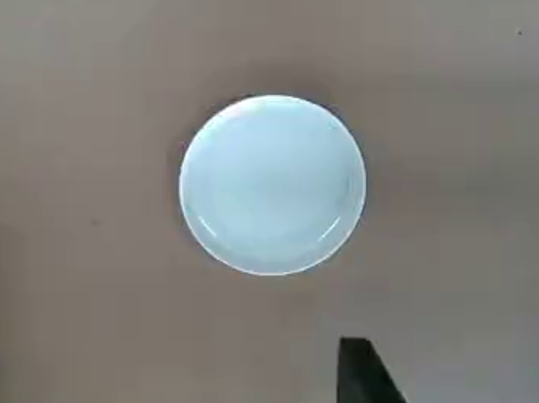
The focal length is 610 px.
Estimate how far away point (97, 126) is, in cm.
61.4
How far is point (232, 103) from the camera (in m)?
0.61
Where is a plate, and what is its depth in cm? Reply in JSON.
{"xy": [271, 171], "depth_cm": 61.3}
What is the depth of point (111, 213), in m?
0.63
